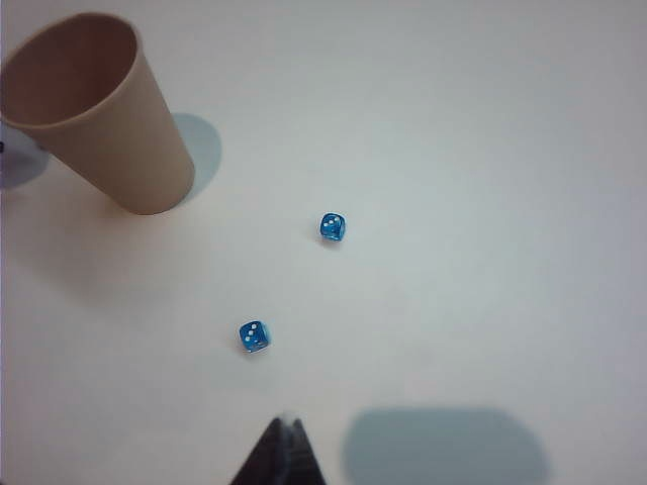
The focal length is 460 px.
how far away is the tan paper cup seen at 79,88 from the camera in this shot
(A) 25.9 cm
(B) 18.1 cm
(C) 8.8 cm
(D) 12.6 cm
(A)
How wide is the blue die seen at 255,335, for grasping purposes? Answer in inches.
0.5 in
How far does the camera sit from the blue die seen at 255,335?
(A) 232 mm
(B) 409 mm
(A)
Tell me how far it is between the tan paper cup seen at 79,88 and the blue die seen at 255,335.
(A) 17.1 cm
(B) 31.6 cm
(A)
